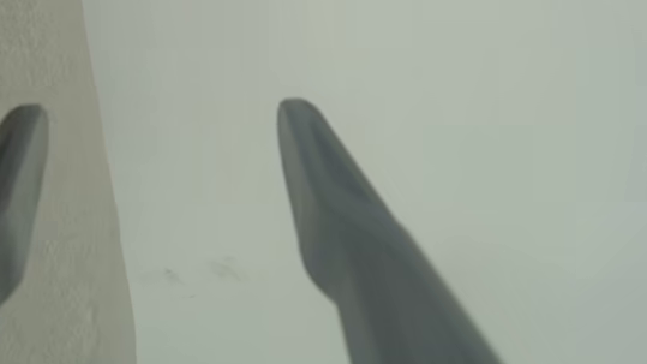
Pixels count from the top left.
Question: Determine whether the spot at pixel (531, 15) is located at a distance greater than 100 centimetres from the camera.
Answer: No

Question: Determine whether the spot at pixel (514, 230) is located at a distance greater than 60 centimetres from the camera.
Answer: Yes

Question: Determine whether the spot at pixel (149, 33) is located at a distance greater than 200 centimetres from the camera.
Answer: No

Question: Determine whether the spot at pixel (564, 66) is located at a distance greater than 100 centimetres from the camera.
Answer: No

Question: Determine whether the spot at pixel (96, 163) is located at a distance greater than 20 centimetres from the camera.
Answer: Yes

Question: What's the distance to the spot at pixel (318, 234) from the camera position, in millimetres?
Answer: 89 millimetres

